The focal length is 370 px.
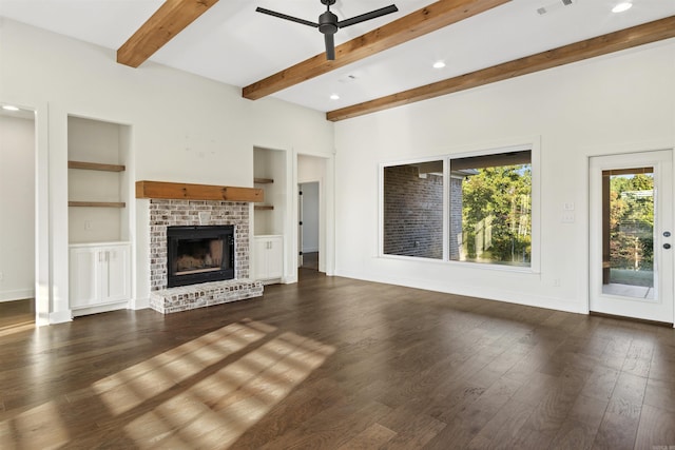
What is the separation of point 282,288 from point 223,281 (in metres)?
1.08

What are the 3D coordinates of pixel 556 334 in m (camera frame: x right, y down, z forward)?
(2.32, 1.16, 3.93)

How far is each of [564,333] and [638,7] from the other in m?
3.40

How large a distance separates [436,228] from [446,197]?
1.79 feet

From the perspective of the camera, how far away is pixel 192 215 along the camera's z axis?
554 cm

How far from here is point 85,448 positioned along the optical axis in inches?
78.3

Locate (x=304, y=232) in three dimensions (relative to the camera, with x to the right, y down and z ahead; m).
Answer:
(-1.09, 0.24, 12.12)

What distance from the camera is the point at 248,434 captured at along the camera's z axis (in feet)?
6.97

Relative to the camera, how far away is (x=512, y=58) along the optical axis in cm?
489

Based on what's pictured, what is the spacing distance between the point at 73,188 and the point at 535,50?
20.4ft

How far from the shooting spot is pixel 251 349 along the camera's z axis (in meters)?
3.51

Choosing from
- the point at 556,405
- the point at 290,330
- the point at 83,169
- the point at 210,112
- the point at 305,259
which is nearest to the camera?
the point at 556,405

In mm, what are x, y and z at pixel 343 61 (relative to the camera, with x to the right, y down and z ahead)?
(74, -2085, 4727)

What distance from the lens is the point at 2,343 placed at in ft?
12.0

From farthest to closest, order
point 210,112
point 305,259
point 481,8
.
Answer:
point 305,259 → point 210,112 → point 481,8

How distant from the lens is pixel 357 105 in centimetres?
695

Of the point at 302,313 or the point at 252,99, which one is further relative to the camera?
the point at 252,99

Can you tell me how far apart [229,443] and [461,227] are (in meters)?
4.94

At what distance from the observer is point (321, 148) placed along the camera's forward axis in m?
7.51

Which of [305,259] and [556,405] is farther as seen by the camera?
[305,259]

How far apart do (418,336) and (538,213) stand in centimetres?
269

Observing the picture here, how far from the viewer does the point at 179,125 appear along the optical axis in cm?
546

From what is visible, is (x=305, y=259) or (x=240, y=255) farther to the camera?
(x=305, y=259)
